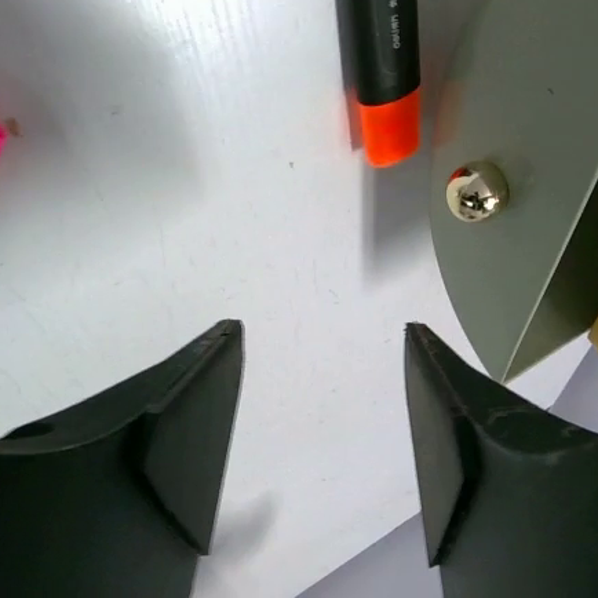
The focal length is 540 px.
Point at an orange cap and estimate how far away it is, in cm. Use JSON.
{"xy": [389, 126], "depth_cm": 21.9}
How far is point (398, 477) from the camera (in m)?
0.65
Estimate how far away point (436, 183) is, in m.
0.24
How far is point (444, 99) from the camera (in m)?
0.22
